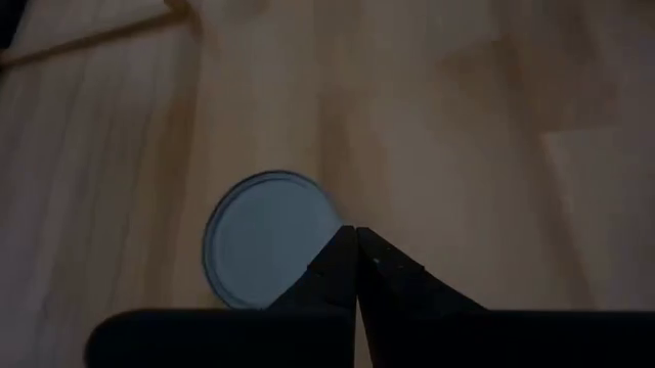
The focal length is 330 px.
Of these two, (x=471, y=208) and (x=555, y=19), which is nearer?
(x=471, y=208)

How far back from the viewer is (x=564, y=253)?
175 millimetres

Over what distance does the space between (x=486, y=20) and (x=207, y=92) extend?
0.226 meters

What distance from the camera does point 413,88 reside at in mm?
233

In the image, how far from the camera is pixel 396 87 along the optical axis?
23.7cm

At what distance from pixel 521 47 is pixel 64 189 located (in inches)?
15.05

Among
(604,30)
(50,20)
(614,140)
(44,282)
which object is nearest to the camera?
(614,140)

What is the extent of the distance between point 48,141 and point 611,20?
0.471m

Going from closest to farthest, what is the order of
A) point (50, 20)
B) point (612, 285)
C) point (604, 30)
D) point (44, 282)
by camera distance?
1. point (612, 285)
2. point (604, 30)
3. point (44, 282)
4. point (50, 20)

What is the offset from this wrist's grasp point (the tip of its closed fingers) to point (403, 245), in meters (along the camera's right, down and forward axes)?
(0.034, 0.016, 0.089)

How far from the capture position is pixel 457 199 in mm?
199

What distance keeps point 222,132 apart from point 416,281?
0.230 metres

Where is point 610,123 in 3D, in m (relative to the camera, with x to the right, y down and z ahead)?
(0.163, -0.037, 0.191)

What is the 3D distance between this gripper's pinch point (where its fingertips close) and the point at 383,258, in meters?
0.028

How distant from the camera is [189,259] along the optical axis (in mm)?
233

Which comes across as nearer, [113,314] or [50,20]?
[113,314]

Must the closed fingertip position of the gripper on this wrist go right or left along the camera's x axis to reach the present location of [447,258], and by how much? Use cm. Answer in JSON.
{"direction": "right", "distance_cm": 5.7}

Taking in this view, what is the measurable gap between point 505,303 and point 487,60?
157 mm

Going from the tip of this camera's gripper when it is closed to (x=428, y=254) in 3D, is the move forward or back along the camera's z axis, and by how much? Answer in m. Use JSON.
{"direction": "forward", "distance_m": 0.083}

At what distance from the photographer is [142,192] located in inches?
10.44

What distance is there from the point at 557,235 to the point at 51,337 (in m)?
0.345

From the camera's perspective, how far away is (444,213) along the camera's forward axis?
0.198m

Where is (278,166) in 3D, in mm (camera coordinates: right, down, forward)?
(-37, -15, 240)

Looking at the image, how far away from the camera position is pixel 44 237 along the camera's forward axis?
27.7cm

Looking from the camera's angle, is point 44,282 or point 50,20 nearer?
point 44,282

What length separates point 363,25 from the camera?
0.264 metres

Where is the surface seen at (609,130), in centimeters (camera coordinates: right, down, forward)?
(16.2, -3.3, 19.0)
